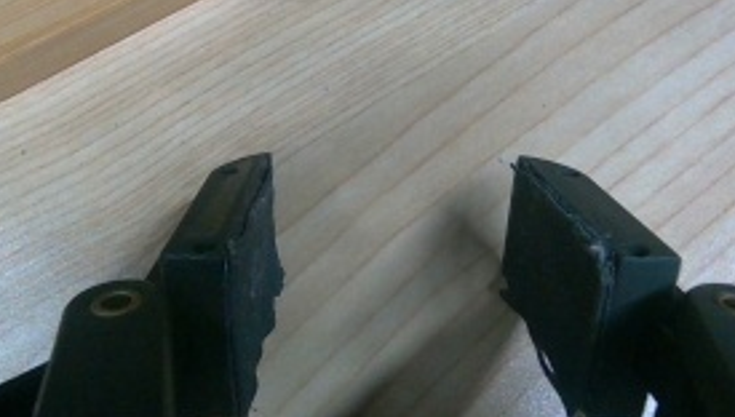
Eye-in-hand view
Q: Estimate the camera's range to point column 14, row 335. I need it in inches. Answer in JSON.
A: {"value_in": 4.0}
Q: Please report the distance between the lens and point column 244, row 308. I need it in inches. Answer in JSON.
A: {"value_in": 3.0}
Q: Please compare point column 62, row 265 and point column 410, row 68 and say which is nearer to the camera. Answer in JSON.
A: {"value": "point column 62, row 265"}
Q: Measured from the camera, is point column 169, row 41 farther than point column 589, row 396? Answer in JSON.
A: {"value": true}
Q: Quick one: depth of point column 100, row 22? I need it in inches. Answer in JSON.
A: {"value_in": 4.7}
